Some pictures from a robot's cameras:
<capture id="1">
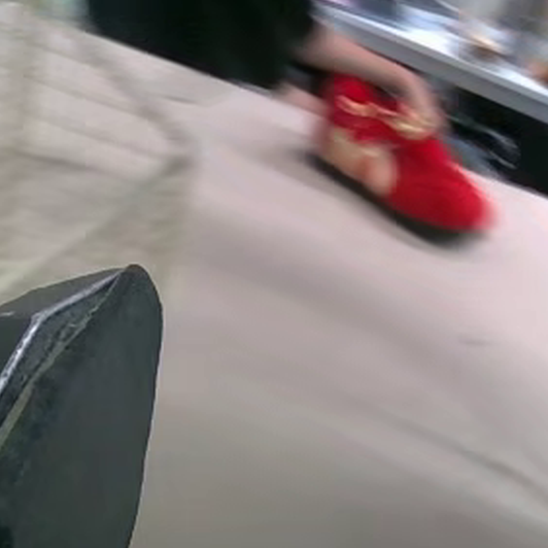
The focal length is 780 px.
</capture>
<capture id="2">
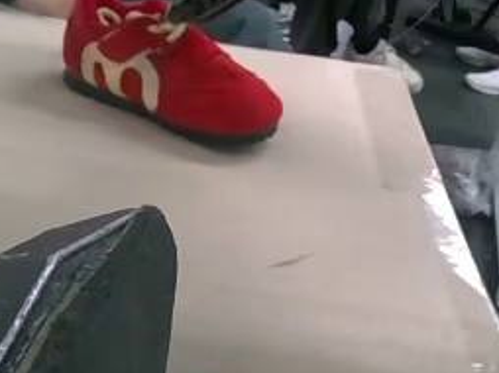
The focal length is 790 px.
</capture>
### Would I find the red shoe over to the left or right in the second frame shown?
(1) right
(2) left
(2)

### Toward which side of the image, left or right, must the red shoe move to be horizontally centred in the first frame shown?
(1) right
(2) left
(2)

